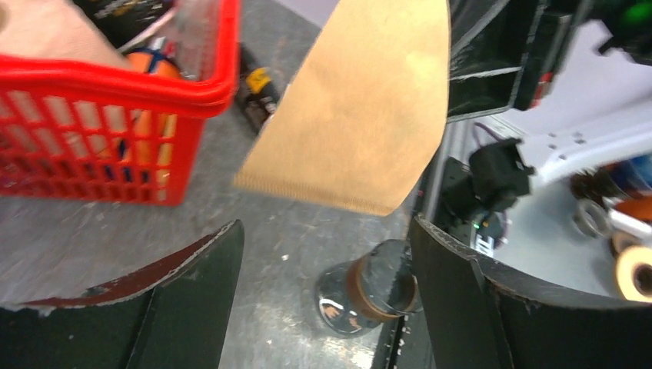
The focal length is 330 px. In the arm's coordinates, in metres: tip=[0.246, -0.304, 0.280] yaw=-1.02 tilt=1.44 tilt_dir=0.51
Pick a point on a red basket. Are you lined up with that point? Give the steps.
Red basket: at (82, 96)
Going straight down, the gripper lands at: (251, 323)
Gap right in the picture ≈ -0.131 m
Gap up in the picture ≈ 0.075 m
Picture right, in the arm's axes = (cos(yaw), sin(yaw)) = (cos(-1.02), sin(-1.02)) = (0.523, -0.852)
Picture up, in the arm's axes = (-sin(yaw), cos(yaw)) = (0.852, 0.523)
Move = gap right * picture right + gap up * picture up = -0.131 * (0.523, -0.852) + 0.075 * (0.852, 0.523) = (-0.005, 0.151) m
Goal = tip + move = (0.246, -0.304) + (-0.005, 0.151) = (0.241, -0.153) m
Distance to move = sqrt((-0.005)^2 + 0.151^2) = 0.151 m
Lined up (within 0.02 m)? 0.151 >= 0.02, so no
